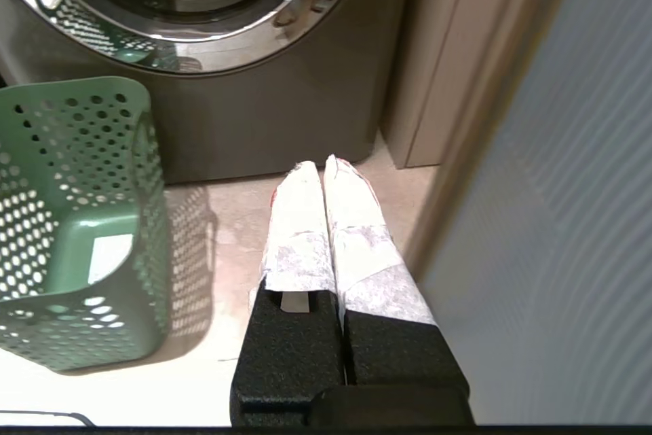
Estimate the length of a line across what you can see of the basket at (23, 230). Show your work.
Actual size ~ 43.0 cm
Opposite edges: (1, 89), (46, 367)
Apparent size = sqrt((46 - 1)**2 + (367 - 89)**2) = 282 px
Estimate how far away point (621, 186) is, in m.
0.308
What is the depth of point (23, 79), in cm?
72.2
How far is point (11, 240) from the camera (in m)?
0.712
